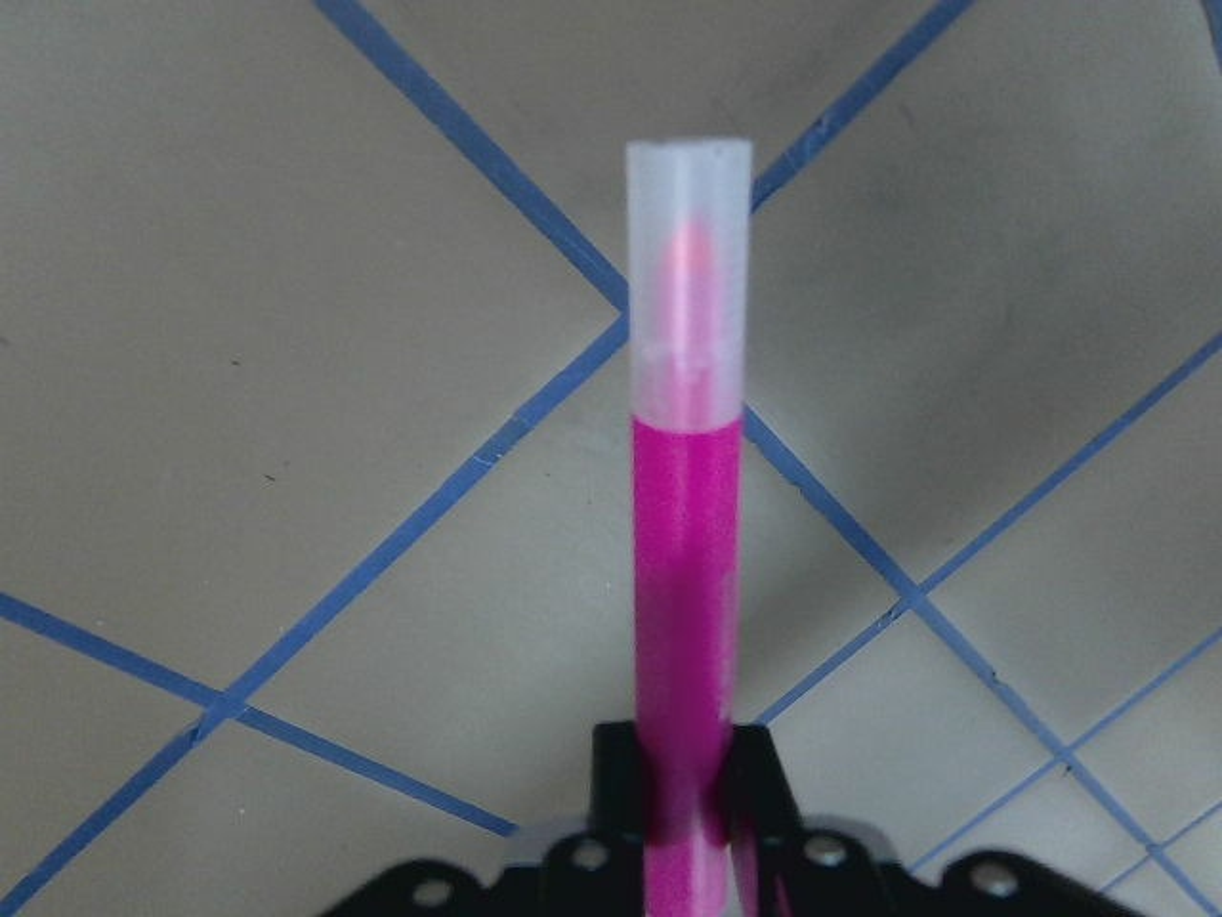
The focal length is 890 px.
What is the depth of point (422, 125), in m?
0.278
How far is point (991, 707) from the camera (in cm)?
54.7
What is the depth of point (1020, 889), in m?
0.102
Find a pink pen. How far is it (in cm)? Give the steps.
Position in the image: (690, 186)
Endpoints: (634, 528), (736, 528)
Apparent size = 736 - 634 = 102 px
True size ~ 1.4 cm
Distance = focal length * true size / apparent size = 890 * 1.4 / 102 = 12.2 cm
